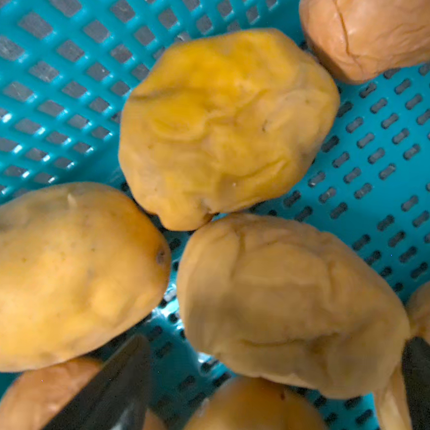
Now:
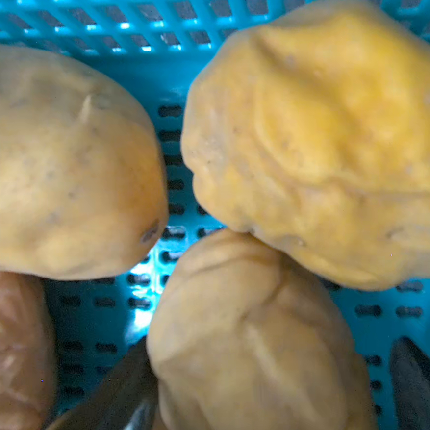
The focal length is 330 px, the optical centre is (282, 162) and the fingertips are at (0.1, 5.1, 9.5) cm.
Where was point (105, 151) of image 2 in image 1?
[98, 213]
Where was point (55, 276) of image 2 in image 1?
[115, 328]
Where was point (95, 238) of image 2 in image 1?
[124, 274]
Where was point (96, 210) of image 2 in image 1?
[114, 251]
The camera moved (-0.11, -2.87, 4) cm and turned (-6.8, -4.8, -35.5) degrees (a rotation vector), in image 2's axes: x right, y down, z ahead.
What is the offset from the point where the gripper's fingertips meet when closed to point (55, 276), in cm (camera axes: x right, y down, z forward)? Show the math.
Match in image 1: (115, 328)
Lens distortion: small
Corrected for the turn = (115, 328) rotated by (6.8, 4.8, 35.5) degrees = (103, 170)
Disparity in y = 170 - 276 = -106 px
Pixels from centre = 170 - 162 = 8 px
Depth = (focal length * move down - pixels from centre * move ahead) / disparity = (330 * (-2.87) - 8 * 4) / (-106) = (-947.1 - 32) / (-106) = -979.1 / (-106) = 9.2 cm
Right of the camera: about -6.4 cm
Down from the camera: about 3.0 cm
From the fingertips = (right, down, depth) - fingertips = (-6.4, 3.0, 9.2) - (0.1, 5.1, 9.5) = (-6.5, -2.1, -0.3) cm
Between the fingers? no
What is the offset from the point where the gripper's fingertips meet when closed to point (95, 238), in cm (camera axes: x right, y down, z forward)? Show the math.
Match in image 1: (124, 274)
Lens distortion: small
Corrected for the turn = (124, 274) rotated by (6.8, 4.8, 35.5) degrees = (135, 134)
Disparity in y = 134 - 238 = -104 px
Pixels from centre = 134 - 162 = -28 px
Depth = (focal length * move down - pixels from centre * move ahead) / disparity = (330 * (-2.87) - (-28) * 4) / (-104) = (-947.1 - (-112)) / (-104) = -835.1 / (-104) = 8.0 cm
Right of the camera: about -4.5 cm
Down from the camera: about 1.7 cm
From the fingertips = (right, down, depth) - fingertips = (-4.5, 1.7, 8.0) - (0.1, 5.1, 9.5) = (-4.6, -3.4, -1.5) cm
Between the fingers? no
